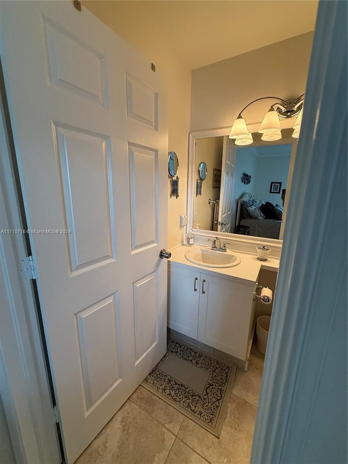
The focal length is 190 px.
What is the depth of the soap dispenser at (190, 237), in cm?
197.2
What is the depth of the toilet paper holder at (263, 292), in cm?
125.2
